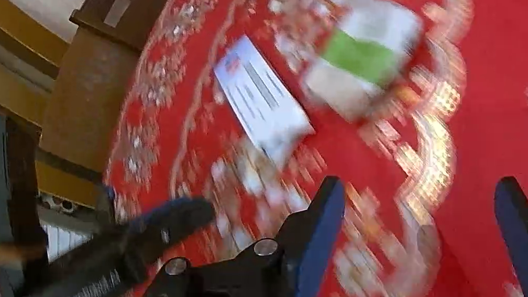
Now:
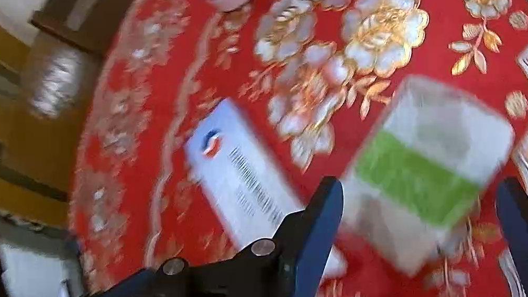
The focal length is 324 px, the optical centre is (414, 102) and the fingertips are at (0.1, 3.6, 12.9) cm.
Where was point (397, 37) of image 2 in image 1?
out of view
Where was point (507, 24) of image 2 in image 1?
out of view
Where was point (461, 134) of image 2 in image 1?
[386, 23]
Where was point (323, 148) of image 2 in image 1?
[310, 57]
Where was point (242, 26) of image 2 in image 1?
out of view
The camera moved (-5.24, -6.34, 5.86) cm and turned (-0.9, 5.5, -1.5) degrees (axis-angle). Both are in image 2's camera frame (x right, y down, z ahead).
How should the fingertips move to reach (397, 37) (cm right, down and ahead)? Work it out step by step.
Same point in image 1: out of view, so can't triangulate
Estimated depth ≈ 17.8 cm
Right of the camera = (x - centre x) × depth / focal length = (397 - 414) × 17.8 / 324 = -0.9 cm
Down from the camera = (y - centre y) × depth / focal length = (37 - 102) × 17.8 / 324 = -3.6 cm
From the fingertips = (right, down, depth) - fingertips = (-0.9, -3.6, 17.8) - (0.1, 3.6, 12.9) = (-1.0, -7.2, 4.9) cm
Would closing now pinch that exact spot? no
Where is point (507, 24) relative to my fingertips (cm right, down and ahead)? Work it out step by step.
Same point in image 1: out of view, so can't triangulate
Estimated depth ≈ 16.4 cm
Right of the camera ≈ 4.9 cm
Down from the camera ≈ -4.2 cm
From the fingertips = (right, down, depth) - fingertips = (4.9, -4.2, 16.4) - (0.1, 3.6, 12.9) = (4.8, -7.8, 3.5) cm
Would closing now pinch that exact spot? no
